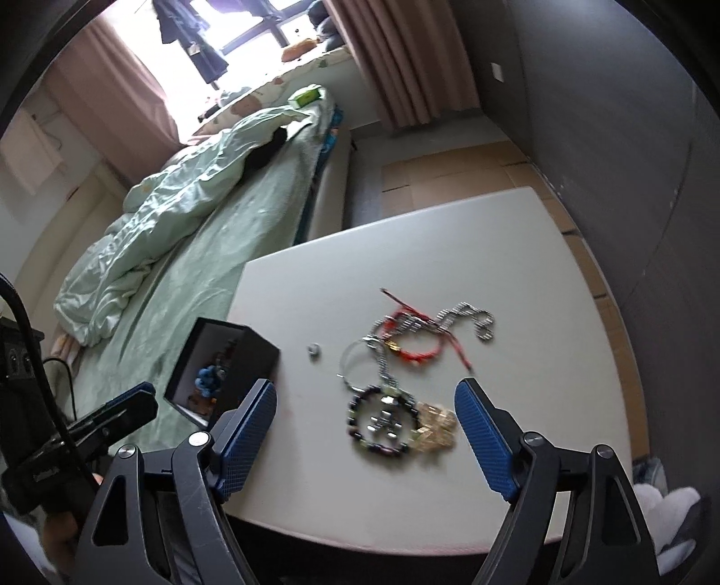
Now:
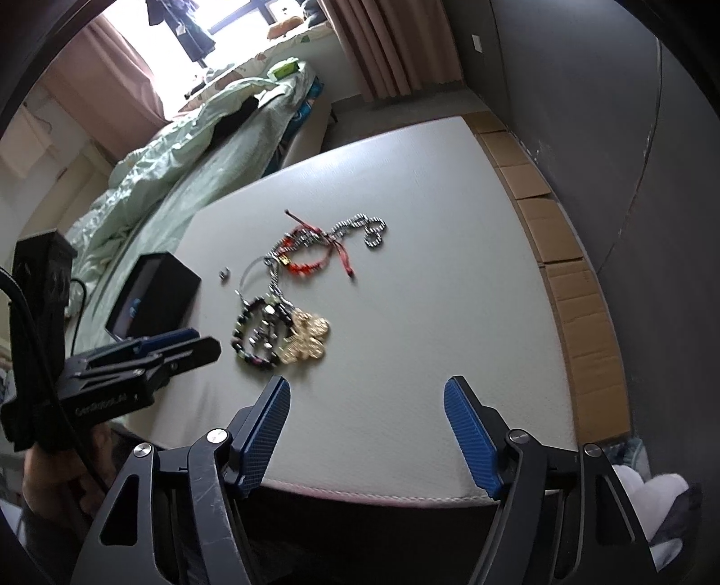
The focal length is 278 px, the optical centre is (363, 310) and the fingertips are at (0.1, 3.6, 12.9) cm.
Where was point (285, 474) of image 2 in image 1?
[427, 542]
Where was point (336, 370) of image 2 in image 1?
[468, 456]
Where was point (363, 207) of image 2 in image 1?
[460, 290]
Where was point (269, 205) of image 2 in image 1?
[346, 271]
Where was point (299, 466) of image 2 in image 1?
[441, 535]
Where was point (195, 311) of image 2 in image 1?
[282, 388]
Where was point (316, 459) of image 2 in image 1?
[457, 527]
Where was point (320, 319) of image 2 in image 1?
[446, 411]
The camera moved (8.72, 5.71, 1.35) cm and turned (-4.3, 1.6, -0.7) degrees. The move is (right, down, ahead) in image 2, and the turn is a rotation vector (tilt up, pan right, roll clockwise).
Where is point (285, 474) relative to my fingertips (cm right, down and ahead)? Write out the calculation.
In image 1: (427, 542)
Lens distortion: too large to triangulate
Depth: about 14.2 cm
Right of the camera: about -4.7 cm
Down from the camera: about 9.9 cm
From the fingertips = (right, down, depth) - fingertips = (-4.7, 9.9, 14.2) - (0.1, 3.6, 12.9) = (-4.8, 6.3, 1.3) cm
Would closing now pinch that exact spot? no
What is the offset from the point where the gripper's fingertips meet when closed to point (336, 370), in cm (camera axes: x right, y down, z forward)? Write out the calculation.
In image 1: (468, 456)
Lens distortion: too large to triangulate
Depth: about 16.8 cm
Right of the camera = (x - centre x) * depth / focal length = (336 - 363) * 16.8 / 278 = -1.6 cm
Down from the camera = (y - centre y) * depth / focal length = (370 - 310) * 16.8 / 278 = 3.6 cm
From the fingertips = (right, down, depth) - fingertips = (-1.6, 3.6, 16.8) - (0.1, 3.6, 12.9) = (-1.7, 0.0, 3.9) cm
Would closing now pinch that exact spot? no
